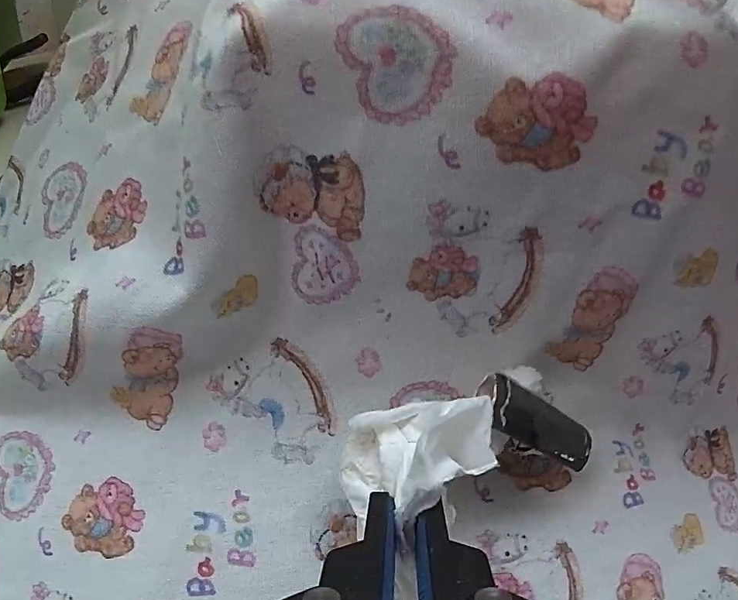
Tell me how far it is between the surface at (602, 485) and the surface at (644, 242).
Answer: Straight line: 9.6 centimetres.
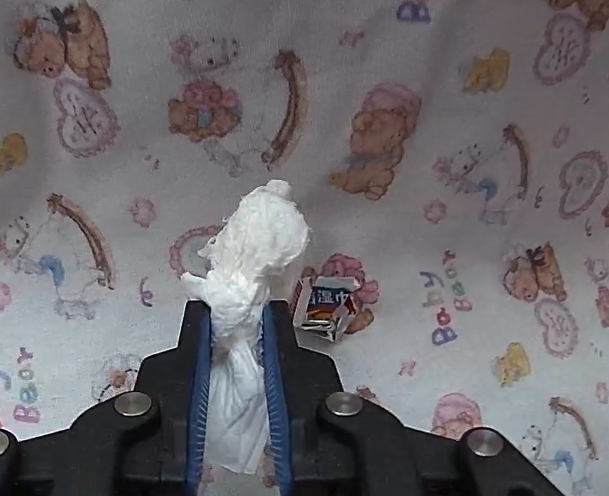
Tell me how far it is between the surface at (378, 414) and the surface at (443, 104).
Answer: Straight line: 10.1 centimetres.
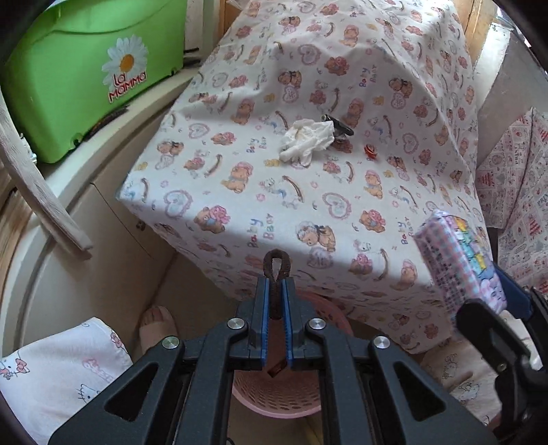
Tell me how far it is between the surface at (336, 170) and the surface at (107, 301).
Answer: Straight line: 46.4 centimetres.
